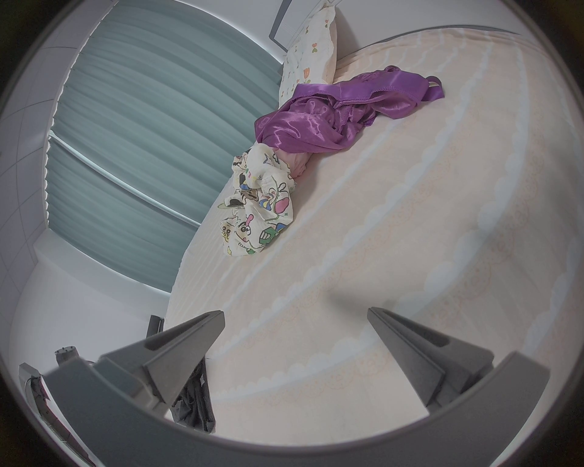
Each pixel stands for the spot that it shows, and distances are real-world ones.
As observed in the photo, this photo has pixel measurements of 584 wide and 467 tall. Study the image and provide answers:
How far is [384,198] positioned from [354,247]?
57 millimetres

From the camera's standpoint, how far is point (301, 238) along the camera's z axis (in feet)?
0.656

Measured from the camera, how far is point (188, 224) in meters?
1.606

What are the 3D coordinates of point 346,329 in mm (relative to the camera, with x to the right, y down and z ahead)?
(44, 76, 110)

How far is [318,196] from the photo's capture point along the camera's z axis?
0.705 feet

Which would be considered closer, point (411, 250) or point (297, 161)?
point (411, 250)

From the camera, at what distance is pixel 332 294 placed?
134 millimetres

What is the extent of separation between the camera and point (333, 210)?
0.593 ft

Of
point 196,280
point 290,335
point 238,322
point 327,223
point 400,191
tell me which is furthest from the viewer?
point 196,280

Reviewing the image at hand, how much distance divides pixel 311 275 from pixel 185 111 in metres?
1.657

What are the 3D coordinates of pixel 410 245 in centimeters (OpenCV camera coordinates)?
(9.1, 0.9, 10.3)

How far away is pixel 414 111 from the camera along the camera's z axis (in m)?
0.138

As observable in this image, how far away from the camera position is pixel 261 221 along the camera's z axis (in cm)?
22.4

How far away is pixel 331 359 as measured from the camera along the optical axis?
0.105 m

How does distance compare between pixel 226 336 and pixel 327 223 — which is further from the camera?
pixel 226 336

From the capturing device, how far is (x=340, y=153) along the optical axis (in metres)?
0.221

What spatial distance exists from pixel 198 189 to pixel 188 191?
10.9cm

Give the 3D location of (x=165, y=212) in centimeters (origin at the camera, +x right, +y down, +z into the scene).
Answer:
(-137.8, -23.5, 143.6)

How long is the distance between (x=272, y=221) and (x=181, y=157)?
156.7cm

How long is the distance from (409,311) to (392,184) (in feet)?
0.376

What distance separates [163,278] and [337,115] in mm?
2773

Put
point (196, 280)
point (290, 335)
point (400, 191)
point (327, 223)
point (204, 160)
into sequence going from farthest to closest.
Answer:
point (204, 160), point (196, 280), point (327, 223), point (290, 335), point (400, 191)

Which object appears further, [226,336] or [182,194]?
[182,194]
